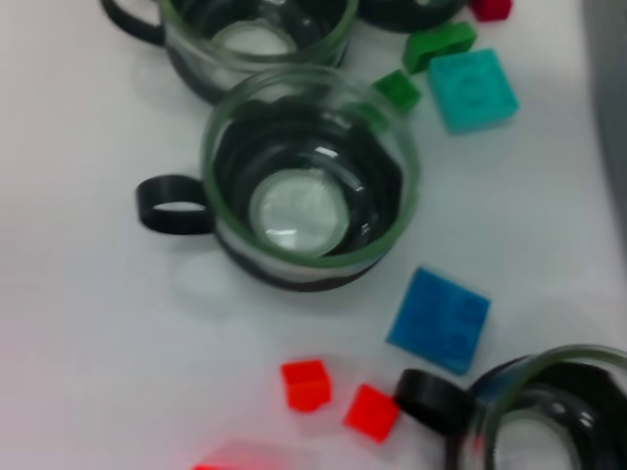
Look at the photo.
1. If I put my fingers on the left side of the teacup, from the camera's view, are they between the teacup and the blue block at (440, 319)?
No.
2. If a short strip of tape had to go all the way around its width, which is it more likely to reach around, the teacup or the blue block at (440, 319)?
The blue block.
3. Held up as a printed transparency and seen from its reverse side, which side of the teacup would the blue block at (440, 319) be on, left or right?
Left.
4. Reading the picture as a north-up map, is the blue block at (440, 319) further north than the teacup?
No.
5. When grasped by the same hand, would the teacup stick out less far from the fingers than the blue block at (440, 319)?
No.
